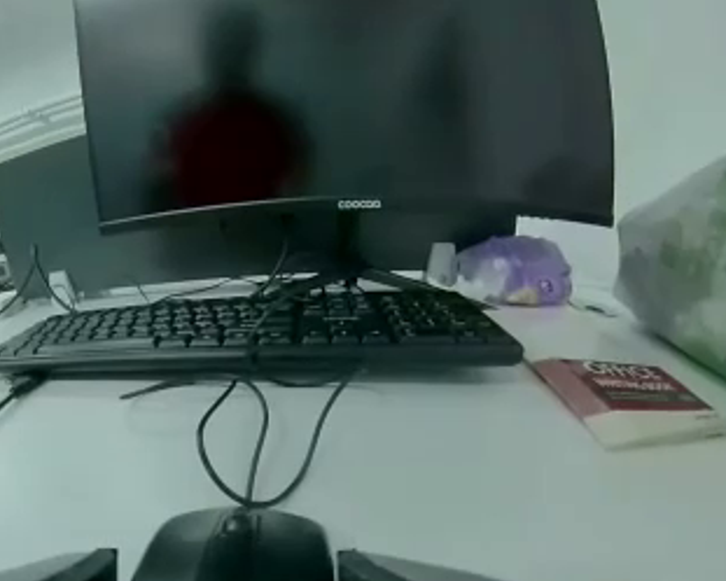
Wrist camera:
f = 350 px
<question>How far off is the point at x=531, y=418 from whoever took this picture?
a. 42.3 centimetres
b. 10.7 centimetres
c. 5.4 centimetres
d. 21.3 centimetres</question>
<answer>d.</answer>
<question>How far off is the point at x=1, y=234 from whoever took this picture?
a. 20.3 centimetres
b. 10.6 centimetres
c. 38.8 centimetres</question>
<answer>c.</answer>
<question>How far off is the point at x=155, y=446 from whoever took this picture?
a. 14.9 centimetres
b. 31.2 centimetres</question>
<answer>a.</answer>
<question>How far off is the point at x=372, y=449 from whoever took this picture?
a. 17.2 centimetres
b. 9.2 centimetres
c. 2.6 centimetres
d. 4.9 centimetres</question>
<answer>a.</answer>
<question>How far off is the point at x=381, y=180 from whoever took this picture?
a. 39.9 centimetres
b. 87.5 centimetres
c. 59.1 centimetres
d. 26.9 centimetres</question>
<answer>a.</answer>
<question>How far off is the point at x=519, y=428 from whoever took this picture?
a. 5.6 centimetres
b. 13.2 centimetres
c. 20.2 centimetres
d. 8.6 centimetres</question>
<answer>c.</answer>
